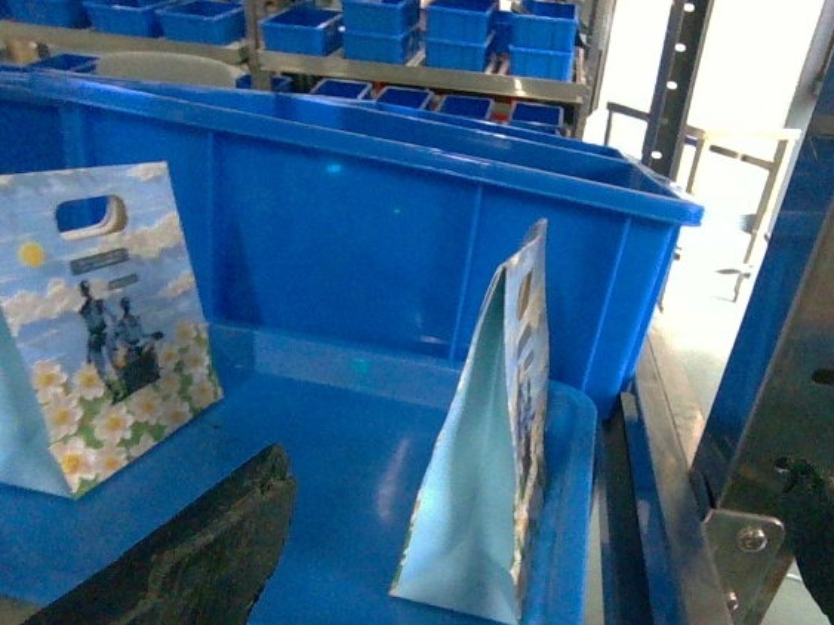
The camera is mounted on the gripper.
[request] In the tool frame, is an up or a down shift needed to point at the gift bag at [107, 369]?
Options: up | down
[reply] down
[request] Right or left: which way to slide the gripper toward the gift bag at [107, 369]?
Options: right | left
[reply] left
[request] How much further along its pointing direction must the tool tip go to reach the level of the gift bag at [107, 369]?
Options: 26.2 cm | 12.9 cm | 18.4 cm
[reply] 18.4 cm
